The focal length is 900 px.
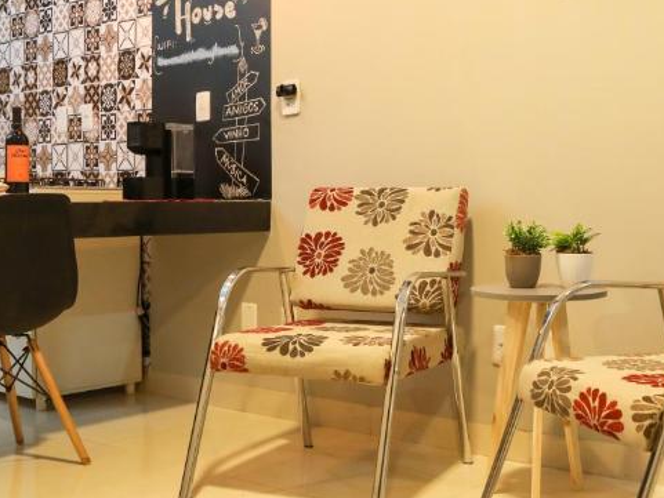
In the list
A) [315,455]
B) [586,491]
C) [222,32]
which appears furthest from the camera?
[222,32]

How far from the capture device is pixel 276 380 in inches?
132

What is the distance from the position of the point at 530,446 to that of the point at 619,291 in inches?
21.0

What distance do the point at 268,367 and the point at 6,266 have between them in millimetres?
778

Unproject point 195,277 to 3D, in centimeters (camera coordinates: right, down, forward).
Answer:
(-52, 11, 369)

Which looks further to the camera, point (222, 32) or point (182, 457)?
point (222, 32)

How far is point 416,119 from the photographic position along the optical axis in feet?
9.56

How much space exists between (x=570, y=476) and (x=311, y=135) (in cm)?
148

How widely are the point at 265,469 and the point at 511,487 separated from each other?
0.72m

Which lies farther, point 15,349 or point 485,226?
point 15,349

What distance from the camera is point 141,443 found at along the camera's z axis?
3055 mm

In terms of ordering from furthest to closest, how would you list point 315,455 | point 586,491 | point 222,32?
point 222,32
point 315,455
point 586,491

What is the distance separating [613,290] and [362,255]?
77cm

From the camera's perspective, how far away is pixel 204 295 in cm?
365

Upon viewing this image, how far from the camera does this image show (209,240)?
11.9 feet

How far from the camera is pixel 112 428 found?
129 inches

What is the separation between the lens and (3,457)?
2917 millimetres

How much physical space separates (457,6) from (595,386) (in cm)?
152

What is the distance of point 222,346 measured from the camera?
2.37 metres

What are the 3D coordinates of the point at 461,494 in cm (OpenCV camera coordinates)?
(35, 65, 240)

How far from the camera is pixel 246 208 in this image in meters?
3.29

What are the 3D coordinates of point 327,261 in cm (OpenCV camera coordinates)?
(-1, 4, 284)
